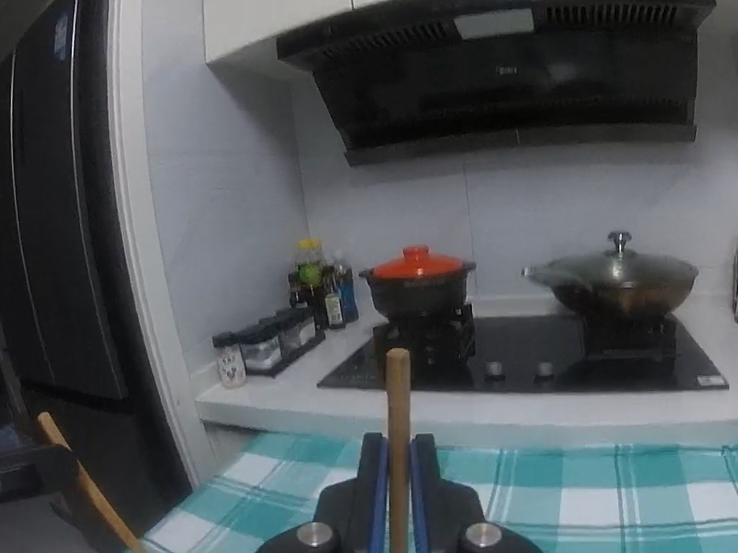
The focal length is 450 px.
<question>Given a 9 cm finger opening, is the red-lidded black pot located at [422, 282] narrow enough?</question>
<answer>No</answer>
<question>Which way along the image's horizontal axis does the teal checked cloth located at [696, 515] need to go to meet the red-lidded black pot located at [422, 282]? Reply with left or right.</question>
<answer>left</answer>
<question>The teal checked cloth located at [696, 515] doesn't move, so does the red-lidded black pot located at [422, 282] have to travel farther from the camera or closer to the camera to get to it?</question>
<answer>closer</answer>
